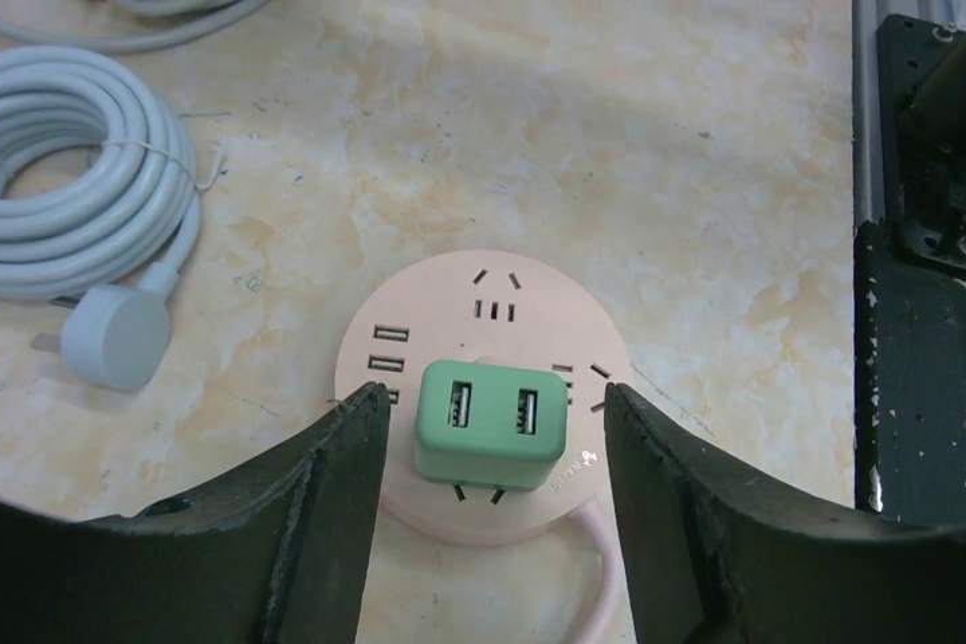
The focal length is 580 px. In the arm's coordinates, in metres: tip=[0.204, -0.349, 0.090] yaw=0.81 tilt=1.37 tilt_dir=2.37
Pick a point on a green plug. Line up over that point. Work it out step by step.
Green plug: at (491, 408)
Spot straight below the gripper: (493, 404)
Error right in the picture: about -0.001 m
Error up in the picture: about -0.001 m
Picture right, in the arm's axes = (cos(yaw), sin(yaw)) = (cos(0.81), sin(0.81)) = (0.689, 0.724)
Picture up, in the arm's axes = (-sin(yaw), cos(yaw)) = (-0.724, 0.689)
Move = error right * picture right + error up * picture up = -0.001 * (0.689, 0.724) + (-0.001) * (-0.724, 0.689) = (0.000, -0.001) m
Target = tip + move = (0.204, -0.349) + (0.000, -0.001) = (0.204, -0.350) m
Distance to move = sqrt(0.000^2 + (-0.001)^2) = 0.001 m
Lined up to begin with (within 0.02 m)? 0.001 < 0.02, so yes
